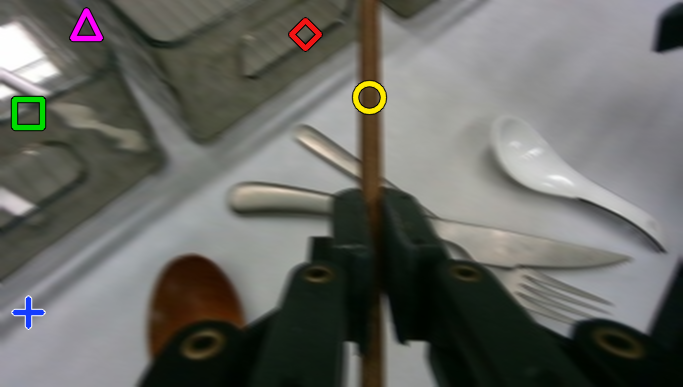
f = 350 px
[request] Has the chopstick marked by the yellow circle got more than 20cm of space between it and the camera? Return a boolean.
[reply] False
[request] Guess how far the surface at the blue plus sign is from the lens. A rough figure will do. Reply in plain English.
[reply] The depth of the surface at the blue plus sign is 16cm.
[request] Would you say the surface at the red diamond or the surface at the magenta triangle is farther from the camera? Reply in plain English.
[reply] Looking at the surface at the red diamond and the surface at the magenta triangle, the one further back is the surface at the red diamond.
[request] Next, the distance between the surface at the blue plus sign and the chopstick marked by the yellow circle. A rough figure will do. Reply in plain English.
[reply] The 3D distance between the surface at the blue plus sign and the chopstick marked by the yellow circle comes to 18cm.
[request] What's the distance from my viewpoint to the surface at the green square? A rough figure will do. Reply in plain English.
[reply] The estimated depth of the surface at the green square from the camera is 12cm.
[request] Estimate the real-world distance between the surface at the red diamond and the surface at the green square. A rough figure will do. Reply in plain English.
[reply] The estimated distance from the surface at the green square to the surface at the red diamond is 13cm.
